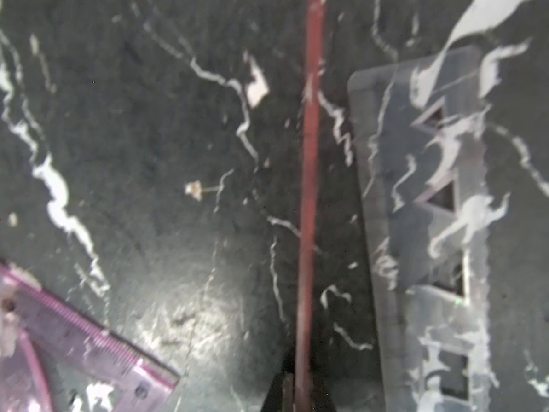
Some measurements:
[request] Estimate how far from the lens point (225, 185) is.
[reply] Roughly 8.5 centimetres
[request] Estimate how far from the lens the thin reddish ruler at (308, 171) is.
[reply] Roughly 8.1 centimetres
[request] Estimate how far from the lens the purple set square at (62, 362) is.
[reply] Roughly 10.4 centimetres
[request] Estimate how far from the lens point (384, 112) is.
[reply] Roughly 7.6 centimetres
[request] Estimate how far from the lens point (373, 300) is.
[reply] Roughly 8.7 centimetres
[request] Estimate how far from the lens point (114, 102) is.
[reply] Roughly 8.4 centimetres
